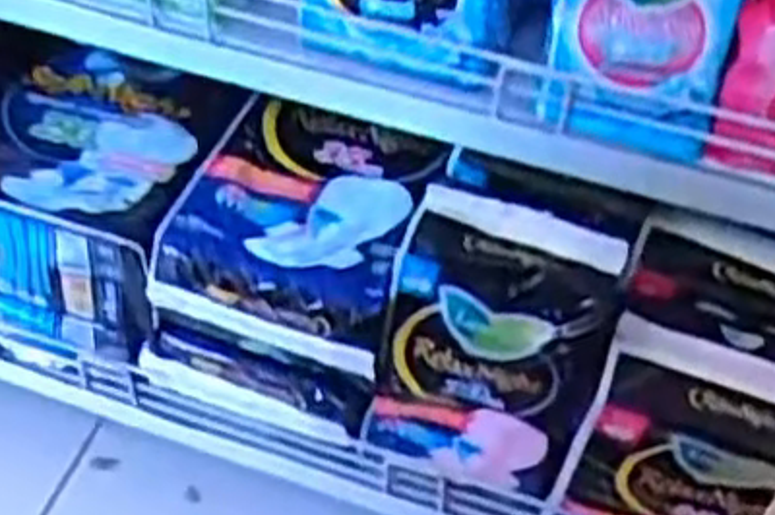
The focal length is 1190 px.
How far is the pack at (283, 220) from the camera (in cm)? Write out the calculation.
Opposite edges: (161, 226), (388, 303)
Physical span ≈ 15.3 cm
Span in the image = √((388 − 161)² + (303 − 226)²) = 240 px
Distance = focal length × physical span ÷ span in the image = 1190 × 15.3 ÷ 240 = 75.9 cm
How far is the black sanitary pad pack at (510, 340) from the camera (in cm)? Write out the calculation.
Opposite edges: (532, 209), (457, 481)
Physical span ≈ 17.3 cm
Span in the image = √((532 − 457)² + (481 − 209)²) = 282 px
Distance = focal length × physical span ÷ span in the image = 1190 × 17.3 ÷ 282 = 73.0 cm
